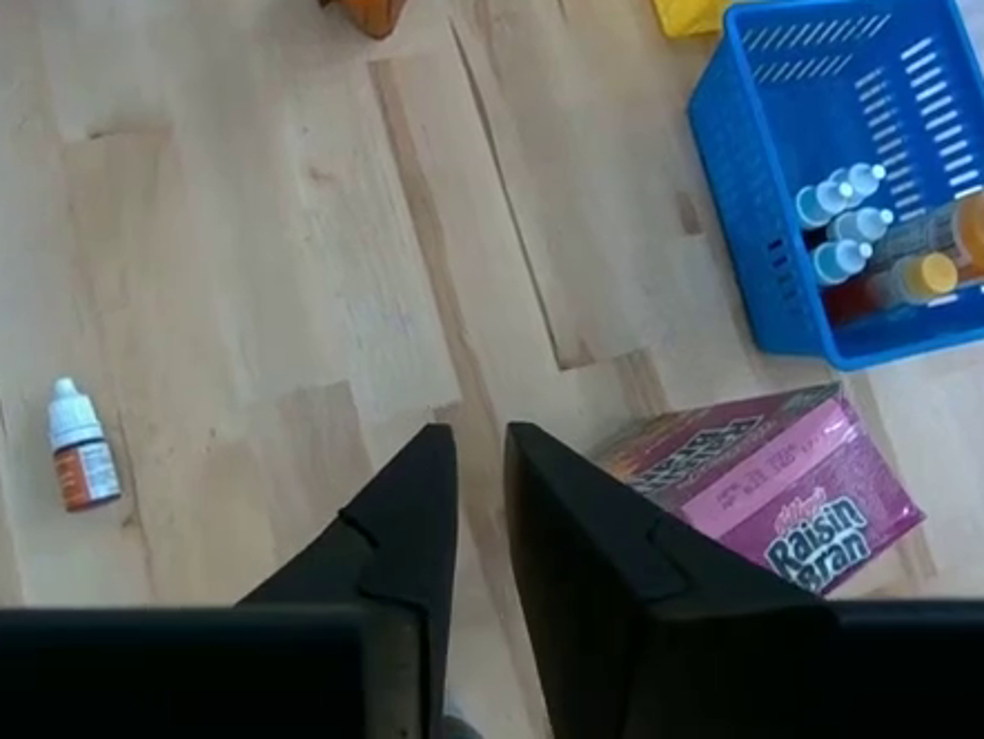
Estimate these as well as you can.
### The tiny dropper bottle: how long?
about 48 millimeters

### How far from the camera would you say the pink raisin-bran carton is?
about 182 millimeters

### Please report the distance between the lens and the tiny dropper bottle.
about 256 millimeters

